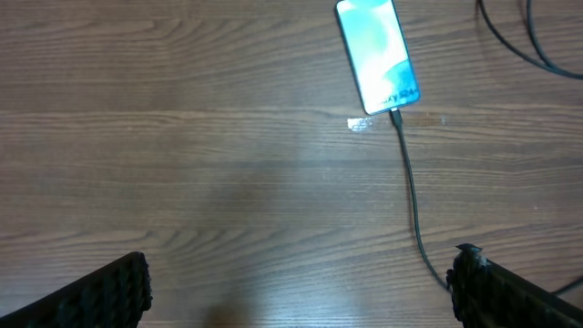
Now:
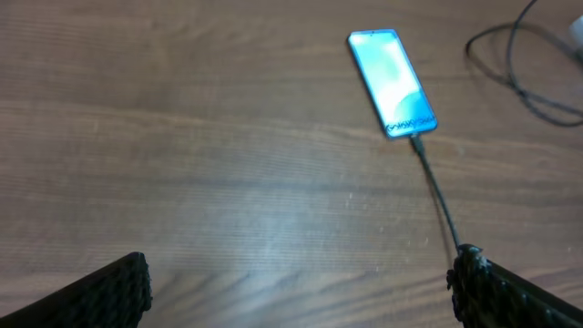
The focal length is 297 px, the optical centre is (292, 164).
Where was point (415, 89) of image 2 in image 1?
[402, 58]
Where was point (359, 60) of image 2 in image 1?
[344, 32]
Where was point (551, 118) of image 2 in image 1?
[567, 70]
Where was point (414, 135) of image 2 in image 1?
[394, 108]
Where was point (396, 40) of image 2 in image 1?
[388, 2]
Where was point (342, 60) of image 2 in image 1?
[328, 33]
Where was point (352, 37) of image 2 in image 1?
[339, 5]
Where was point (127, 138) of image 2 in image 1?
[152, 134]
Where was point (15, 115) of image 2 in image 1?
[76, 123]
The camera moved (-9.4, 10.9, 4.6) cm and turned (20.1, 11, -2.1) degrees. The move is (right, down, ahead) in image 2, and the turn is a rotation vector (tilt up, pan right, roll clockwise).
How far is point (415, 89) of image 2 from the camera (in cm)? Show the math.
In image 1: (402, 58)
Lens distortion: small
With the camera's turn undone = (402, 58) rotated by (-20.1, -11, 2.1) degrees = (338, 172)
Disparity in y = 172 - 89 = 83 px
Pixels from centre = 172 - 164 = 8 px
Depth = (focal length × move down - pixels from centre × move ahead) / disparity = (297 × 10.9 - 8 × 4.6) / 83 = (3237.3 - 36.8) / 83 = 3200.5 / 83 = 38.6 cm
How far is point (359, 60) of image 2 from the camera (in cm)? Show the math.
In image 1: (344, 32)
Lens distortion: small
With the camera's turn undone = (344, 32) rotated by (-20.1, -11, 2.1) degrees = (287, 146)
Disparity in y = 146 - 60 = 86 px
Pixels from centre = 146 - 164 = -18 px
Depth = (focal length × move down - pixels from centre × move ahead) / disparity = (297 × 10.9 - (-18) × 4.6) / 86 = (3237.3 - (-82.8)) / 86 = 3320.1 / 86 = 38.6 cm
